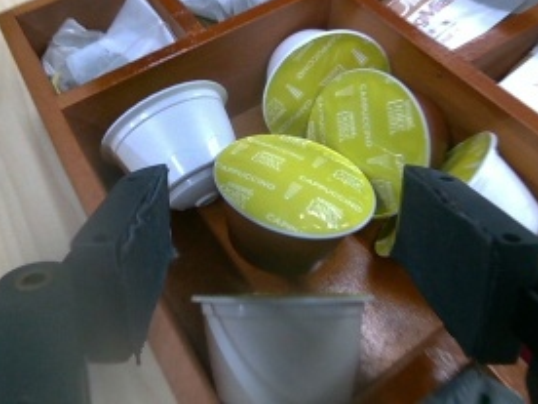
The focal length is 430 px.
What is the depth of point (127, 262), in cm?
6.6
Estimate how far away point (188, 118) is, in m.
0.14
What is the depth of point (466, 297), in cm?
7.3
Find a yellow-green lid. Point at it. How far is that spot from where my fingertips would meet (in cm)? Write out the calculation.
Where the fingertips would meet: pixel (280, 194), depth ≈ 11.2 cm
Yellow-green lid: pixel (291, 184), depth ≈ 13.3 cm
Ahead = object depth - fingertip depth = 13.3 - 11.2 = 2.1 cm
Right of the fingertips ≈ 0.5 cm
Down from the fingertips ≈ -0.2 cm
Distance = sqrt(ahead^2 + right^2 + down^2) = sqrt(2.1^2 + 0.5^2 + (-0.2)^2) = 2.2 cm
